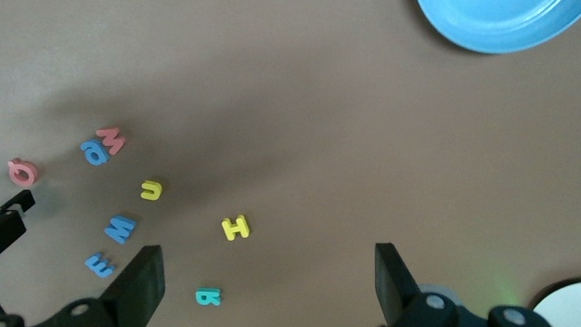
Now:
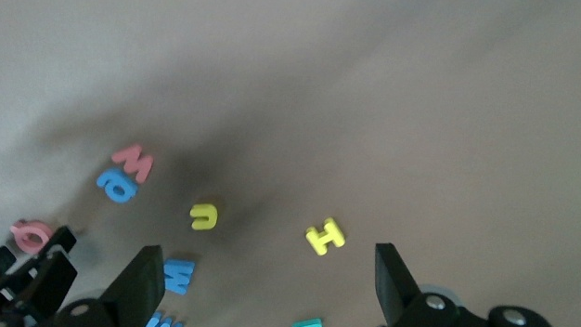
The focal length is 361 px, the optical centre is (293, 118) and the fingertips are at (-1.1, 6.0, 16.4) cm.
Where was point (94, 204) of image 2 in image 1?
[74, 161]
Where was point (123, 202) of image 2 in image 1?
[96, 165]
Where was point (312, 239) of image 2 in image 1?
[225, 227]
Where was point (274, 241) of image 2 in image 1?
[198, 221]
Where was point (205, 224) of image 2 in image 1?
[151, 196]
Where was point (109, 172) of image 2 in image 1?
[91, 141]
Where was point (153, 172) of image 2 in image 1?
[123, 149]
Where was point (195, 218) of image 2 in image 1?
[144, 190]
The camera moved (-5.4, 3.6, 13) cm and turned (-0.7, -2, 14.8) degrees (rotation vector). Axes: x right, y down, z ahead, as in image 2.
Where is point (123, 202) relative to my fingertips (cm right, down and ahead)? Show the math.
In image 1: (96, 165)
Lens distortion: small
With the camera's turn undone = (96, 165) rotated by (0.7, 2, -14.8) degrees = (130, 206)
Parallax in x = 130 - 123 = 7 px, too small to triangulate
Estimated depth ≈ 33.2 cm
Right of the camera ≈ -15.8 cm
Down from the camera ≈ 7.8 cm
Offset = (right, down, depth) - fingertips = (-15.8, 7.8, 33.2) - (-1.1, 6.0, 16.4) = (-14.7, 1.8, 16.8) cm
If I closed now, would that point be between the fingertips? no
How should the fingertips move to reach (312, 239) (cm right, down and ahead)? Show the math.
In image 1: (225, 227)
Lens distortion: small
With the camera's turn undone = (225, 227) rotated by (0.7, 2, -14.8) degrees = (267, 234)
Parallax in x = 267 - 312 = -45 px
Pixels from centre = 267 - 293 = -26 px
Depth = (focal length × move right - pixels from centre × move ahead) / parallax = (361 × (-5.4) - (-26) × 13) / (-45) = (-1949.4 - (-338)) / (-45) = -1611.4 / (-45) = 35.8 cm
Right of the camera = (x - centre x) × depth / focal length = (312 - 293) × 35.8 / 361 = 1.9 cm
Down from the camera = (y - centre y) × depth / focal length = (239 - 118) × 35.8 / 361 = 12.0 cm
Offset = (right, down, depth) - fingertips = (1.9, 12.0, 35.8) - (-1.1, 6.0, 16.4) = (3.0, 6.0, 19.4) cm
If I closed now, would that point be between the fingertips? no
